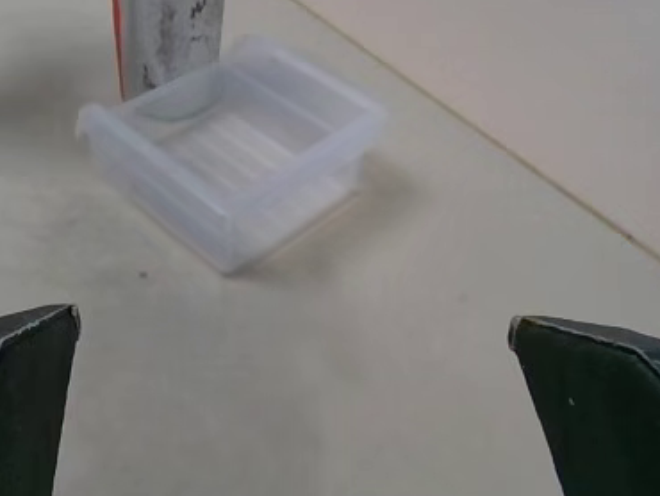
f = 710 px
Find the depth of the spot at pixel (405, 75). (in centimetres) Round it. 40 centimetres
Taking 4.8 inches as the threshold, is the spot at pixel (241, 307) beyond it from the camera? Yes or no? yes
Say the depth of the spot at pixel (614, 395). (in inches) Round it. 3 inches
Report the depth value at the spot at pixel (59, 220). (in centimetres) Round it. 28 centimetres
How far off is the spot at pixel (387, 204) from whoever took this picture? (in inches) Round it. 13 inches
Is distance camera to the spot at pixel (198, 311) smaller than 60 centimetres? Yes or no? yes
